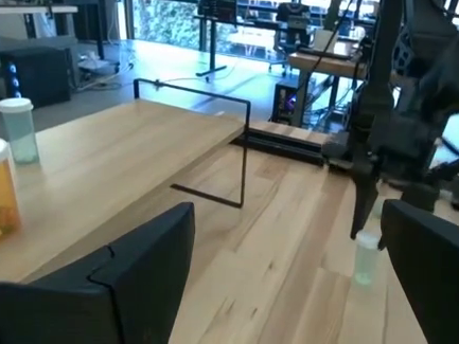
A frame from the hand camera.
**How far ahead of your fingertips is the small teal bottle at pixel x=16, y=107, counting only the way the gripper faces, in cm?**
Approximately 22.0 cm.

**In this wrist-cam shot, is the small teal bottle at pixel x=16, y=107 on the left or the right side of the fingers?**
My answer: left.

